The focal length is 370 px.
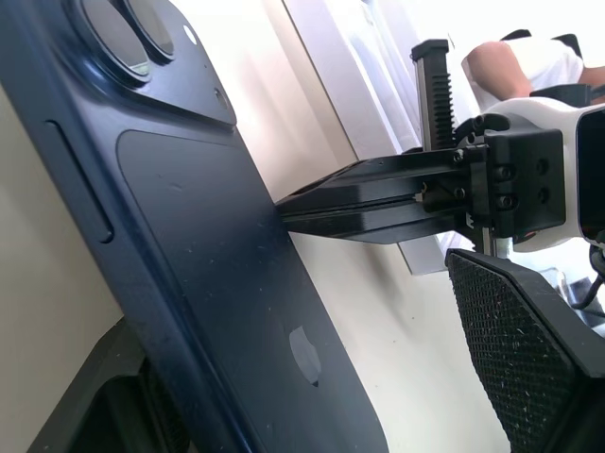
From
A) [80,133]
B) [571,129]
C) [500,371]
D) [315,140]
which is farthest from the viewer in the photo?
[315,140]

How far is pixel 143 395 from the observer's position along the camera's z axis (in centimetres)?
6.3

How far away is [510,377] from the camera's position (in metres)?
0.070

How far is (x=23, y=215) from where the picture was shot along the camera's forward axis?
0.076m

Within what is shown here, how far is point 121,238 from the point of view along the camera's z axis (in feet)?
0.177

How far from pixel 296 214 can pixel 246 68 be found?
7.7cm

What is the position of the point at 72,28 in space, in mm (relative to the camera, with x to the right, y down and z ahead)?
(-38, -33, 60)

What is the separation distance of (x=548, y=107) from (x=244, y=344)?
0.136 m

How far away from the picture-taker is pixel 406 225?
0.448 feet

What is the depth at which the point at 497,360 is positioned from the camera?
0.245 ft

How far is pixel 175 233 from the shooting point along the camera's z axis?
6.2 centimetres

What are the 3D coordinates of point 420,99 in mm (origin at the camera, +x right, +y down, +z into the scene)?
(48, -53, 153)

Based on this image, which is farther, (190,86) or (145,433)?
(190,86)

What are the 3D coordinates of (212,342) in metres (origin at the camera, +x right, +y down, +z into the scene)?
(-0.014, 0.018, 0.058)

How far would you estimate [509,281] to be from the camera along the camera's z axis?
73 millimetres

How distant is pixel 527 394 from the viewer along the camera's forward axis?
6.5cm

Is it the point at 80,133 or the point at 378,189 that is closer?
the point at 80,133

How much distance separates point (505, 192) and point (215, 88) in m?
0.101

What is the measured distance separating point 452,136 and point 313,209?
7.0cm

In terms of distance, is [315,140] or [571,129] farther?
[315,140]

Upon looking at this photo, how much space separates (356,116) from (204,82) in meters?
0.128

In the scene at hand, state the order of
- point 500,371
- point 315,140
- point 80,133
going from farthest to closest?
point 315,140 > point 500,371 > point 80,133

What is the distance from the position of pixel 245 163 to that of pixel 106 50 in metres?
0.052
